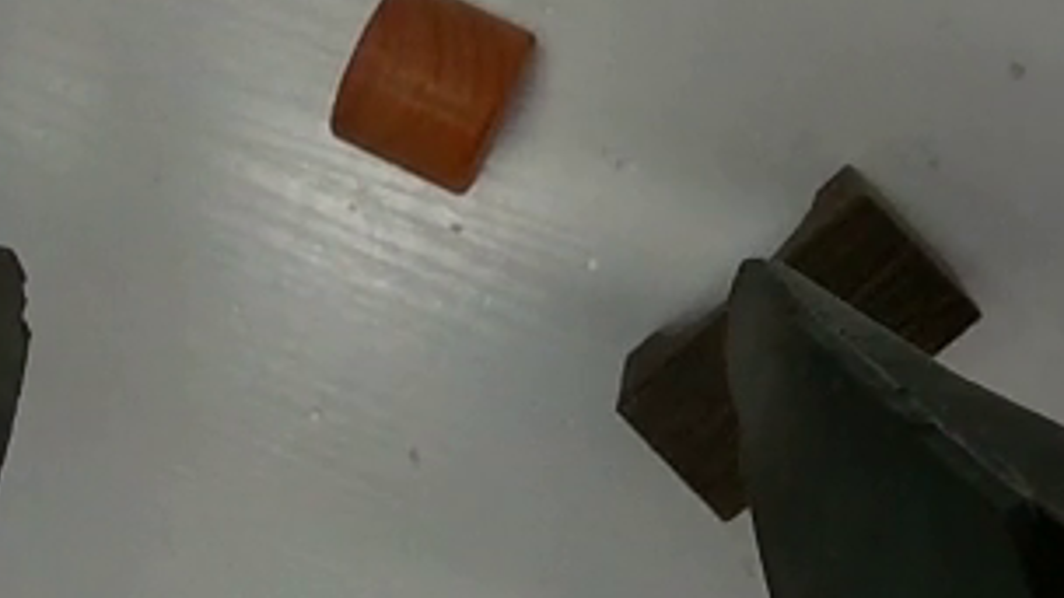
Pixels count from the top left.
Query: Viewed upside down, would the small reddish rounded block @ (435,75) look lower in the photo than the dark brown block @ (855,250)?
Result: yes
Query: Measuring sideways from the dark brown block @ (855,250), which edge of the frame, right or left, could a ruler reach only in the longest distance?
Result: left
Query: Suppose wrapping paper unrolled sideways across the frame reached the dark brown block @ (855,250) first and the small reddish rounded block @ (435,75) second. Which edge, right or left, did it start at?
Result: right
